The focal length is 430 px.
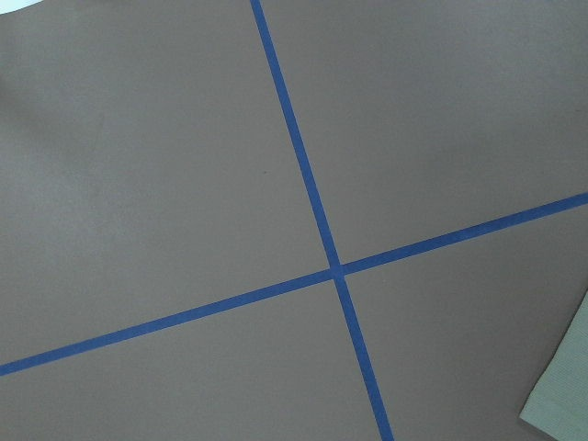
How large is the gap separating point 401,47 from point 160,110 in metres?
0.253

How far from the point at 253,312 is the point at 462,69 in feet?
1.009

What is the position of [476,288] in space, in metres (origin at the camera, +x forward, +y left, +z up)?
(0.375, -0.159, -0.057)

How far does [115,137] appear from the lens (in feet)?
1.455

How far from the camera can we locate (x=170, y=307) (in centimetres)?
40.3

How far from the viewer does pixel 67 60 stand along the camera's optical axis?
469 millimetres

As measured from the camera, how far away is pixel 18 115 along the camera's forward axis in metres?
0.462

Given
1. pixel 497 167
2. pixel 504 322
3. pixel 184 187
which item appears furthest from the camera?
pixel 184 187

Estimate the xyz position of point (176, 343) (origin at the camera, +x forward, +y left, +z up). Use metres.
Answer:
(0.396, 0.109, -0.111)

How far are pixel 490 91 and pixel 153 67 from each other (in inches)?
13.45

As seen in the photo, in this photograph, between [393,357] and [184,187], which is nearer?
[393,357]

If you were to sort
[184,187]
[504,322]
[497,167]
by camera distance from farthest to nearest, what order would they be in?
[184,187] > [497,167] > [504,322]

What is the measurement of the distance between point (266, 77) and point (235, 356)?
27.5cm

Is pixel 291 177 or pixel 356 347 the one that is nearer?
pixel 356 347

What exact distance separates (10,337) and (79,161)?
0.611 ft

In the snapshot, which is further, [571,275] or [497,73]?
[497,73]

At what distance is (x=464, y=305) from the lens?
1.224ft

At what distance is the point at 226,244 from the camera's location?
40.8 cm

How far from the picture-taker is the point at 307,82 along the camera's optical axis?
1.412ft

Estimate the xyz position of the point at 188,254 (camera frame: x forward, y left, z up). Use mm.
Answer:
(410, 101, -30)

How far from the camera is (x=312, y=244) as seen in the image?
39.8 cm

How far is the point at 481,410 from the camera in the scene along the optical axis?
1.167 feet

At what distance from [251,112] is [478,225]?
0.242 m
